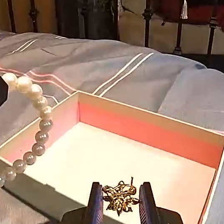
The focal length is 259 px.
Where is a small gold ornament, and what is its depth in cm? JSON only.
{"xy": [119, 197], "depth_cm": 12.5}
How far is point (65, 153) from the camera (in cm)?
30.9
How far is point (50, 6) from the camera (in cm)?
89.8
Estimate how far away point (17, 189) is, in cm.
23.8
